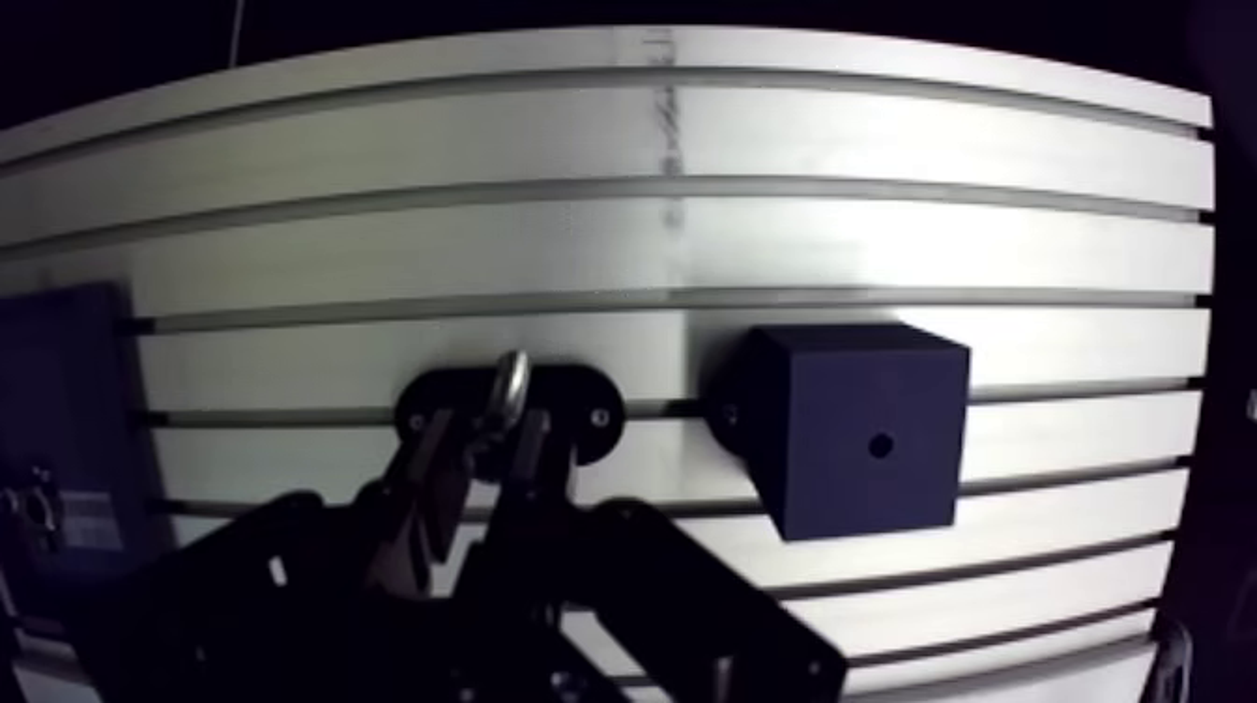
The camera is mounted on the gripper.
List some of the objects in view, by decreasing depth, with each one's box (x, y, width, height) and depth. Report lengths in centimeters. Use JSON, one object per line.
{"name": "dark blue panel", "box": [0, 286, 168, 335], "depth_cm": 31.4}
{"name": "dark blue box", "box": [713, 323, 256, 217], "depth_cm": 25.7}

